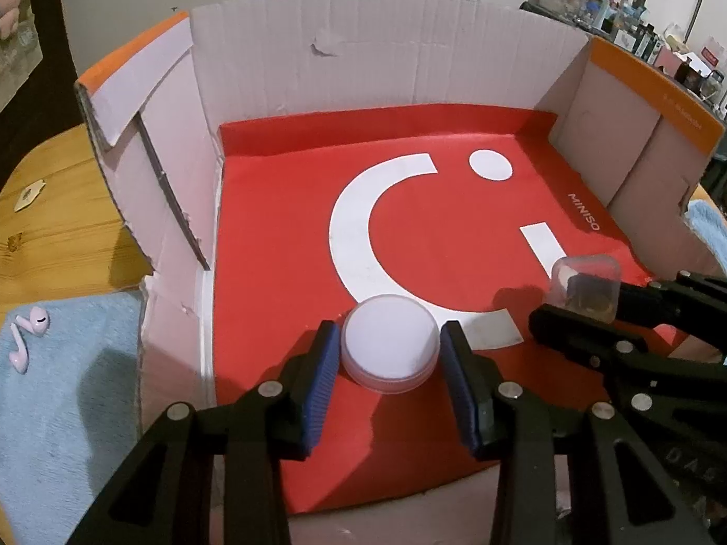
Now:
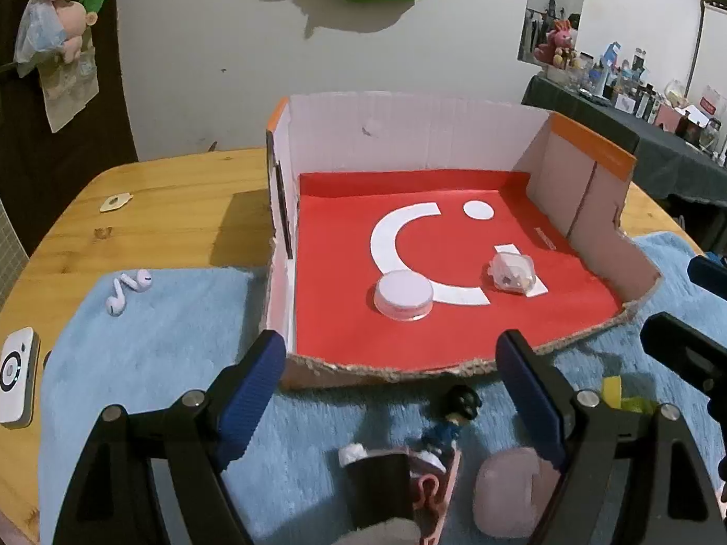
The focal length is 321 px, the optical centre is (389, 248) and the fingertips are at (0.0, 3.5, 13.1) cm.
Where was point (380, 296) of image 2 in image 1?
[350, 358]
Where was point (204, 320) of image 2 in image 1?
[103, 385]
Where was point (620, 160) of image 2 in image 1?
[700, 122]
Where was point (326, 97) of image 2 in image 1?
out of view
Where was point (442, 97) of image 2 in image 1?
out of view
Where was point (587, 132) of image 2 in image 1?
[650, 69]
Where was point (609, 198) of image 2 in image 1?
[677, 171]
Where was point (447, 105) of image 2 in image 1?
[447, 6]
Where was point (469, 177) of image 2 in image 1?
[475, 115]
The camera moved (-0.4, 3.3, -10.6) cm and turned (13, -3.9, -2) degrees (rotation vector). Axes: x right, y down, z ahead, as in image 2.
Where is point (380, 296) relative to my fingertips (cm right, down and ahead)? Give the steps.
In image 1: (350, 358)
Lens distortion: small
Without the rotation = (350, 358) rotated by (-13, 3.9, 2) degrees = (363, 446)
Shift in y = 446 − 296 = 150 px
Pixels from centre = 446 − 248 = 198 px
Depth = (focal length × move down − pixels from centre × move ahead) ÷ shift = (321 × 3.3 − 198 × (-10.6)) ÷ 150 = (1059.3 − (-2098.8)) ÷ 150 = 3158.1 ÷ 150 = 21.1 cm
Right of the camera = (x − centre x) × depth ÷ focal length = (380 − 389) × 21.1 ÷ 321 = -0.6 cm
Down from the camera = (y − centre y) × depth ÷ focal length = (296 − 248) × 21.1 ÷ 321 = 3.2 cm
Offset = (right, down, depth) − fingertips = (-0.6, 3.2, 21.1) − (0.0, 3.5, 13.1) = (-0.6, -0.3, 8.0) cm
Between the fingers? no
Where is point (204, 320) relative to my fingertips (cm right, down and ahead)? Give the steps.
In image 1: (103, 385)
Lens distortion: too large to triangulate
Estimated depth ≈ 19.5 cm
Right of the camera ≈ -13.0 cm
Down from the camera ≈ 5.1 cm
Offset = (right, down, depth) − fingertips = (-13.0, 5.1, 19.5) − (0.0, 3.5, 13.1) = (-13.0, 1.6, 6.4) cm
Between the fingers? no
